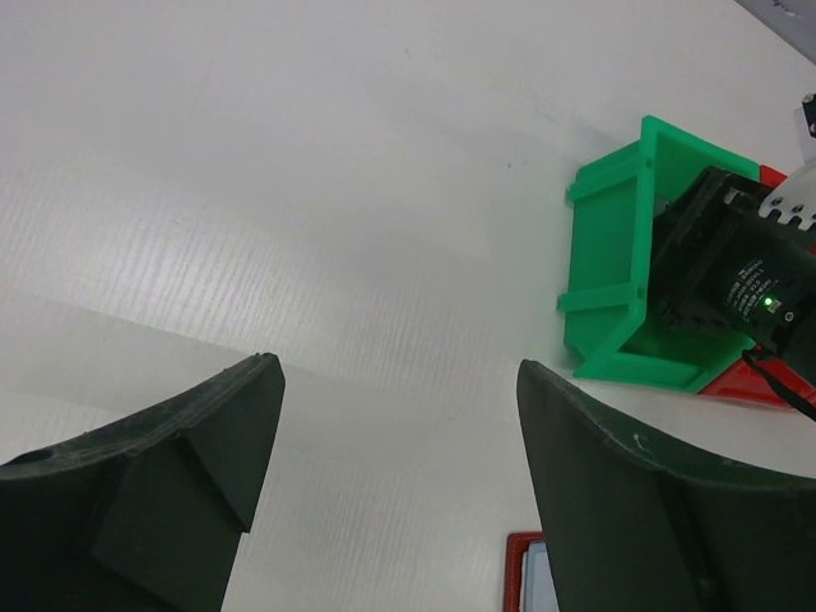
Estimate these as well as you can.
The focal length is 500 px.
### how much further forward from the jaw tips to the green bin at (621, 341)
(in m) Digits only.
0.111

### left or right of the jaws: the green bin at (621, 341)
right

